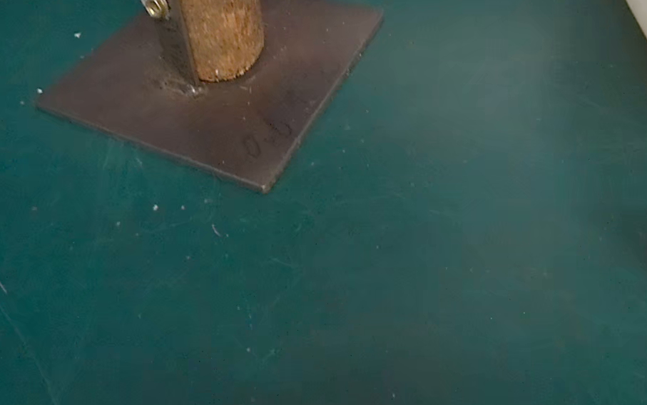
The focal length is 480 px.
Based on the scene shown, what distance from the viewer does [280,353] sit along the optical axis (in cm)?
16.8

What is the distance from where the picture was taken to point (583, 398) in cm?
15.2

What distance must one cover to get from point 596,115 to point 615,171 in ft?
0.10

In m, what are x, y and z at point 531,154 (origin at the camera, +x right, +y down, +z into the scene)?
(0.092, -0.020, 0.208)

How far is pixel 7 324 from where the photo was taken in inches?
7.18

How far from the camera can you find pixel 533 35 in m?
0.26

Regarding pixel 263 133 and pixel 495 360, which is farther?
pixel 263 133

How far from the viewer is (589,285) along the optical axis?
6.81 inches

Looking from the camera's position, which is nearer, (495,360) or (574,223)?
(495,360)

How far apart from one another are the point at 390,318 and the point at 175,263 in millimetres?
85

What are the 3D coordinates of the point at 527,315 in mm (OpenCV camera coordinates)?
(72, 37, 169)

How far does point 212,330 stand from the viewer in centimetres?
17.4

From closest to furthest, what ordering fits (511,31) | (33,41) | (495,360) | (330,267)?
(495,360) < (330,267) < (511,31) < (33,41)

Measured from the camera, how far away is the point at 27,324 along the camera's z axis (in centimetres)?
18.2

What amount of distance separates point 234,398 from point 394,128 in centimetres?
12.7

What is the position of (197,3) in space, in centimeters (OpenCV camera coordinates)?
(-5.5, -8.2, 20.8)

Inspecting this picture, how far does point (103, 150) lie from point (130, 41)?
3.00 inches

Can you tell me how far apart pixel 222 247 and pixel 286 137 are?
0.06 metres

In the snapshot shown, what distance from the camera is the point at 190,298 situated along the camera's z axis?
18.2cm

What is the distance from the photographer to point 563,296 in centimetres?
17.2

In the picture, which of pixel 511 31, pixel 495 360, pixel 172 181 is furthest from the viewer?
pixel 511 31

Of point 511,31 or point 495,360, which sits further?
point 511,31

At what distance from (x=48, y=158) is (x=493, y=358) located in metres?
0.21
